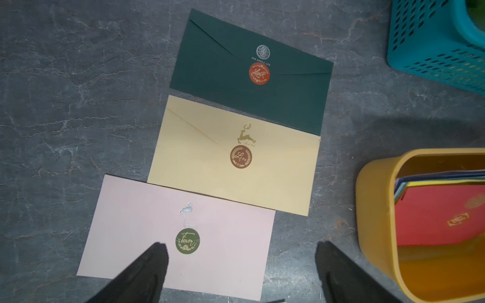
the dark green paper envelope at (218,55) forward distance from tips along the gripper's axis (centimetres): 20.4
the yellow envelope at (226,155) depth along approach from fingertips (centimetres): 14.0
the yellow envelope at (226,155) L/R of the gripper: left
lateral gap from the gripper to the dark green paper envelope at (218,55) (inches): 1.2 left
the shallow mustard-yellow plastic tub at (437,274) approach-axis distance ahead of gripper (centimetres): 7.2
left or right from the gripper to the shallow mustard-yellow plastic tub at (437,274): right
